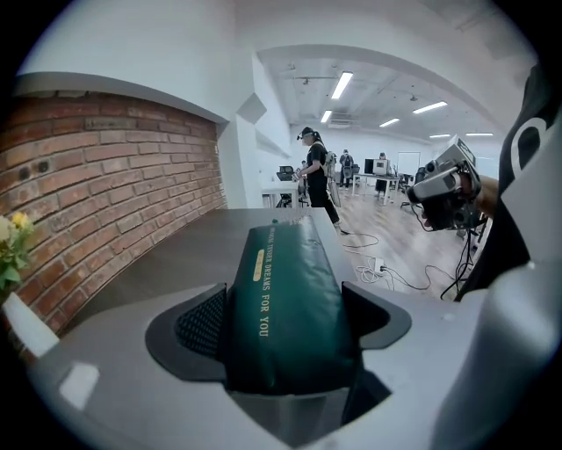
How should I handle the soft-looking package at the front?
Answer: Grip gently, avoid crushing it.
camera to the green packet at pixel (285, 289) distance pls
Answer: approx. 84 millimetres
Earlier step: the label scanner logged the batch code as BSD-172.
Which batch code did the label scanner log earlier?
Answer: The scanner logged batch code BSD-172.
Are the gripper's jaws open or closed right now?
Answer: The jaws are partly open, with an item between them.
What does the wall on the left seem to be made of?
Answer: It seems to be made of reddish-brown bricks with pale mortar.
